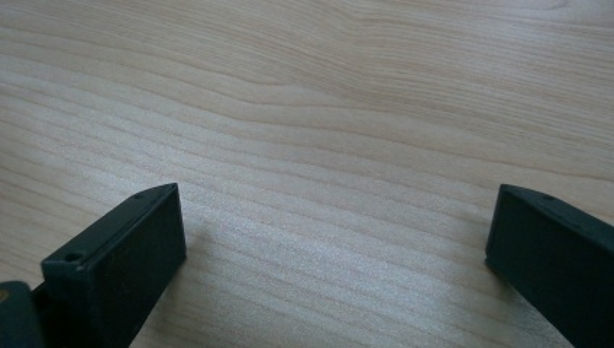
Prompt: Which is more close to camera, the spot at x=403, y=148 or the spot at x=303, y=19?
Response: The spot at x=403, y=148

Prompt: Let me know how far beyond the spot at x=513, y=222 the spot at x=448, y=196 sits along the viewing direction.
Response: ~1.2 inches

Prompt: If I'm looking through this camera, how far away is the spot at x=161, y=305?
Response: ~3.7 inches

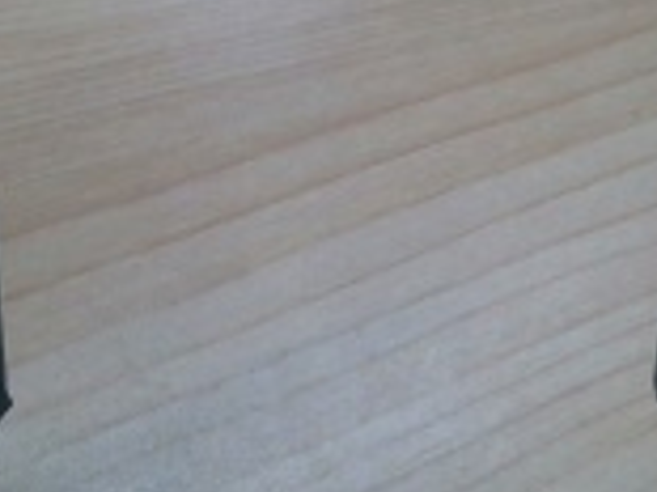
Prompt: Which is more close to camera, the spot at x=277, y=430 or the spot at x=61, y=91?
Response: The spot at x=277, y=430

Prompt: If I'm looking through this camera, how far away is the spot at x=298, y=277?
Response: ~6.3 inches

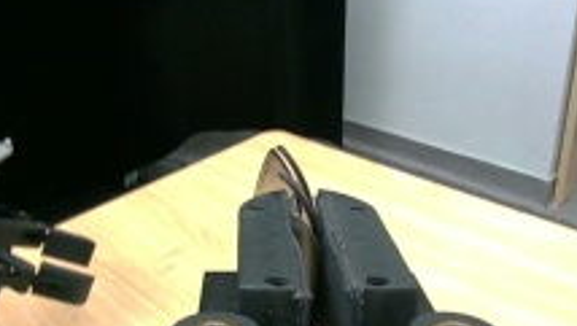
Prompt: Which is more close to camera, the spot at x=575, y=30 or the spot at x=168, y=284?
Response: The spot at x=168, y=284

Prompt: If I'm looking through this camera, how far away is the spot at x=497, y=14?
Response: ~64.1 inches

